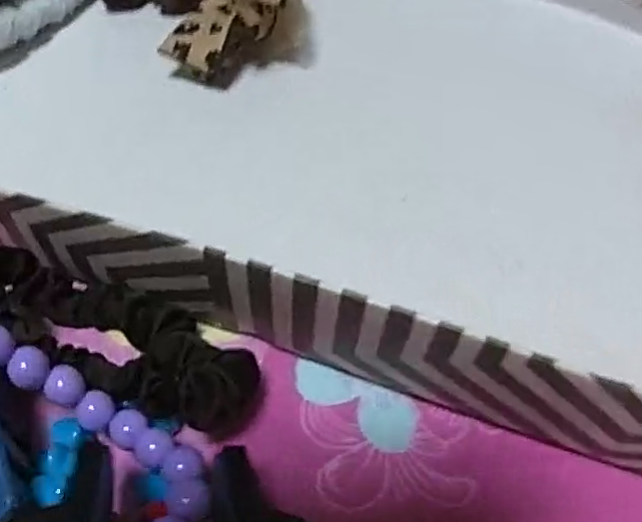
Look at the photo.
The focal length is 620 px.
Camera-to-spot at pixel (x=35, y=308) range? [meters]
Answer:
I'd say 0.14 m.
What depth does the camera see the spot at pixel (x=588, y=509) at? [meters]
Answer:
Around 0.14 m.
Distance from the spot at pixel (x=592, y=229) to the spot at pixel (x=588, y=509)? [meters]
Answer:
It comes to 0.09 m.
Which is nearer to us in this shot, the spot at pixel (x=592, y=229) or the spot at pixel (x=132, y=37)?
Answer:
The spot at pixel (x=592, y=229) is closer to the camera.
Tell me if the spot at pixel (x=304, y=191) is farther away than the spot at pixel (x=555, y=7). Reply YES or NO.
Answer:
NO
